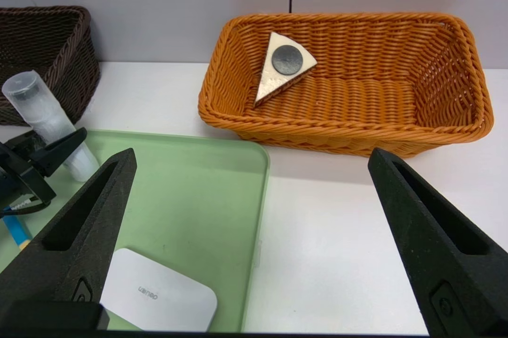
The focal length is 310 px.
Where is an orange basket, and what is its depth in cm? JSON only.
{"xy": [390, 95], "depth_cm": 41.1}
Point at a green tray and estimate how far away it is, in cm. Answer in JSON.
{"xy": [194, 208], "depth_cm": 38.0}
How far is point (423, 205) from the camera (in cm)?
8.6
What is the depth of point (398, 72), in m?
0.42
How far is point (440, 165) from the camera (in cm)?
36.5
